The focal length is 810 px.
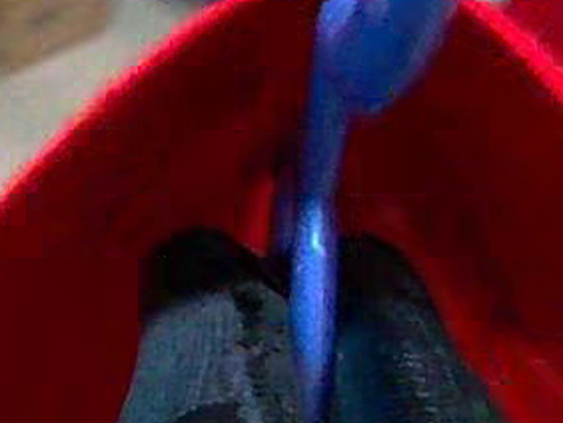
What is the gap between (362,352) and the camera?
69 mm

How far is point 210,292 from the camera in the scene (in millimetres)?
73

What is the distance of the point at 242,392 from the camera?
0.063 meters

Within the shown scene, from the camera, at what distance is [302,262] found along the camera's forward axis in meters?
0.079
